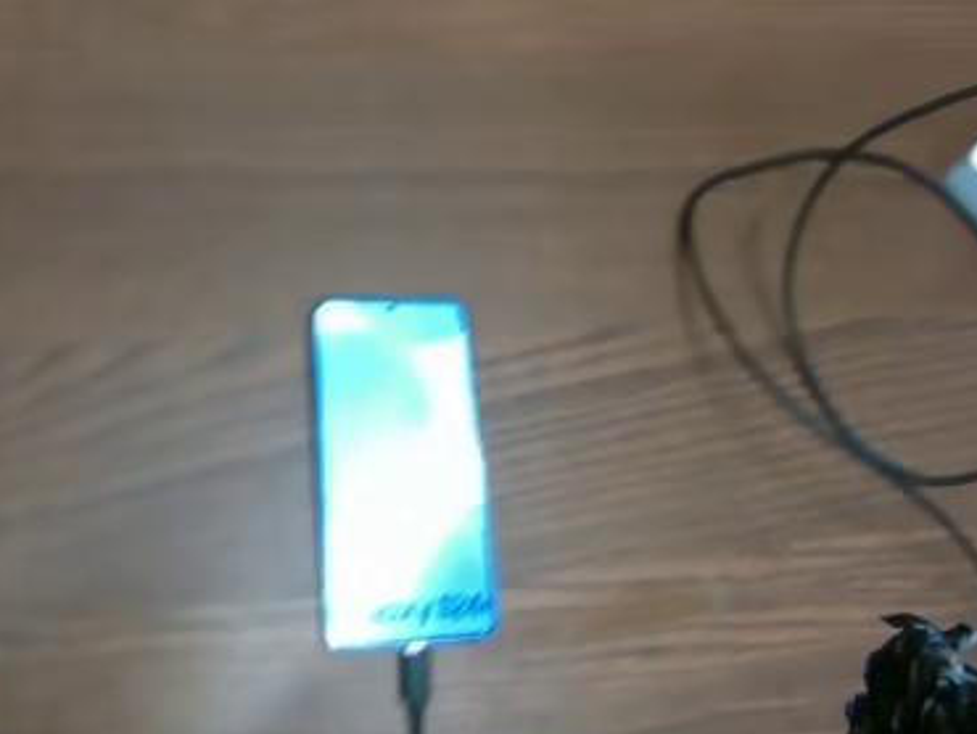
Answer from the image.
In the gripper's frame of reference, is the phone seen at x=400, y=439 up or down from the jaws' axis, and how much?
down by 4.7 in
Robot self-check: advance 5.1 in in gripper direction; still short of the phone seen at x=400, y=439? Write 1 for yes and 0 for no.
1
